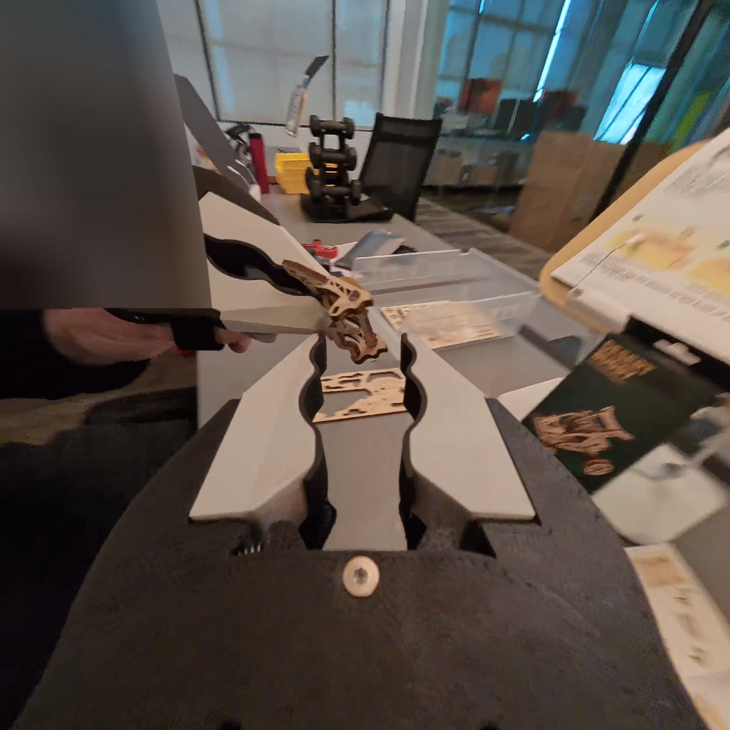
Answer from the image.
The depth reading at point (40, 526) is twenty-seven centimetres.
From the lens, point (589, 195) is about two hundred ninety-one centimetres away.
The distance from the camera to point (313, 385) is ten centimetres.
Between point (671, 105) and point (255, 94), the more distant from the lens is point (255, 94).
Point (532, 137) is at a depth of four hundred seventy-five centimetres.
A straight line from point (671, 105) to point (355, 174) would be three hundred fifty-five centimetres long.
